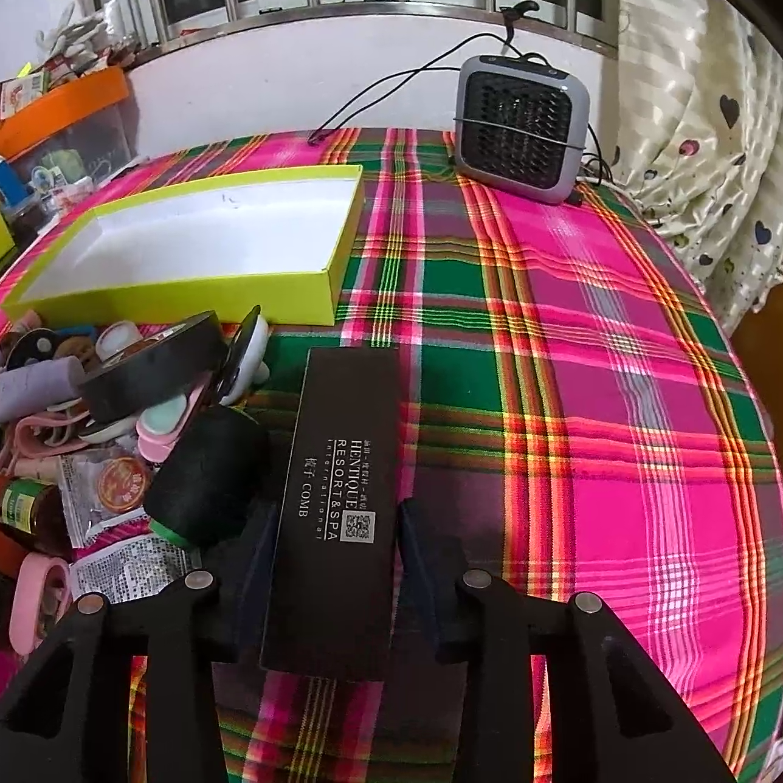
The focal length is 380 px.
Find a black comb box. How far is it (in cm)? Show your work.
Pixel: (340, 504)
Endpoints: (281, 506), (396, 518)
Size in the image = sqrt((396 - 281)^2 + (518 - 506)^2) = 116 px
Physical size ≈ 3.6 cm
Distance from the camera = focal length * physical size / size in the image = 380 * 3.6 / 116 = 11.8 cm
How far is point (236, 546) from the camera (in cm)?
9.1
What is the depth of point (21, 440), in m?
0.139
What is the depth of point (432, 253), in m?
0.221
